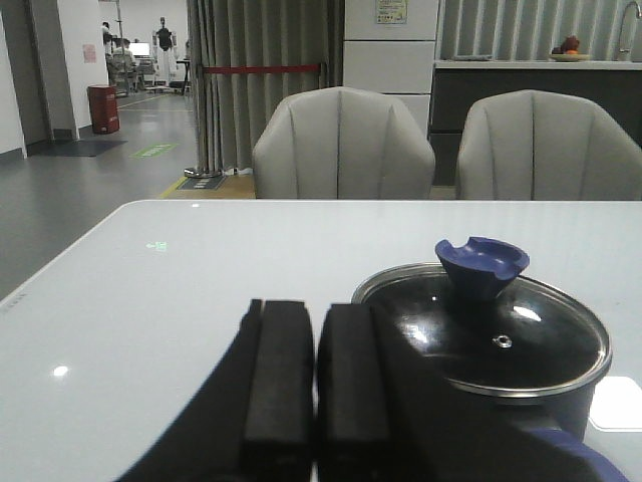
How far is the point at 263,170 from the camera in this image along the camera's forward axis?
1.242 metres

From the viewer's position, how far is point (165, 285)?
58.4 cm

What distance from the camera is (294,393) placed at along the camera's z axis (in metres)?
0.082

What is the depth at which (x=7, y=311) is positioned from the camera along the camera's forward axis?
52.5cm

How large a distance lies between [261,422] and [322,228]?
2.281 ft

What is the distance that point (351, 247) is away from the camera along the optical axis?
2.288 ft

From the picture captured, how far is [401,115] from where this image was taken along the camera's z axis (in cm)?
130.6

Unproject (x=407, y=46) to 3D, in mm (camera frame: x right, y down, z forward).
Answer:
(506, -1012, 2912)

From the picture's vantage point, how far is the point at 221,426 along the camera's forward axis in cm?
7.2

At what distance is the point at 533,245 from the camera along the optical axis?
710 mm

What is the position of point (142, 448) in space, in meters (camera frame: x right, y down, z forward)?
(-0.126, 0.162, 0.351)

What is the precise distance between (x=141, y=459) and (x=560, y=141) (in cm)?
142.3

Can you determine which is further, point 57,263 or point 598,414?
point 57,263

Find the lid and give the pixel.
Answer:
[502,337]

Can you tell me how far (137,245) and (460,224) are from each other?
0.492 meters

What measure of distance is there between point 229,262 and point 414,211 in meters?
0.357

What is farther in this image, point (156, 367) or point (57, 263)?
point (57, 263)

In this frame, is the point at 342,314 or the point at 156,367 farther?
the point at 156,367
